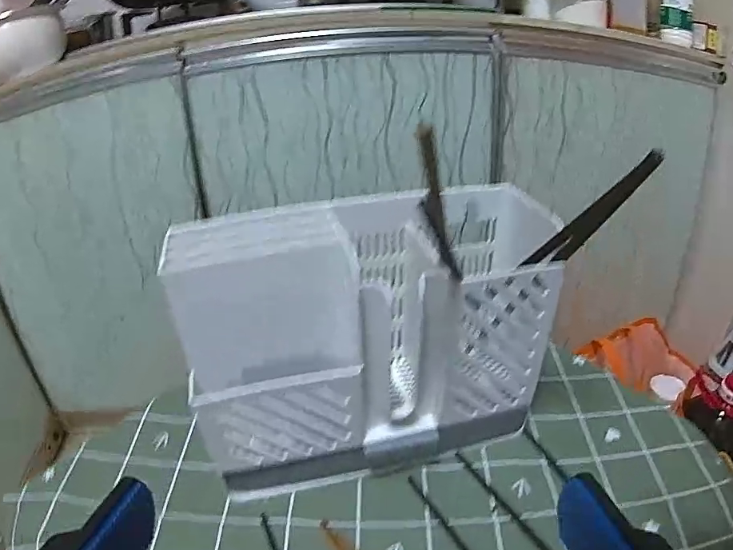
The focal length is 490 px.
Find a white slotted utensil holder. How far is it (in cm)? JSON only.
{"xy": [336, 351], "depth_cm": 29.6}
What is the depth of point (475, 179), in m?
0.715
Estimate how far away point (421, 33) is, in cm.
57.9
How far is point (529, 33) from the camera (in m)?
0.567
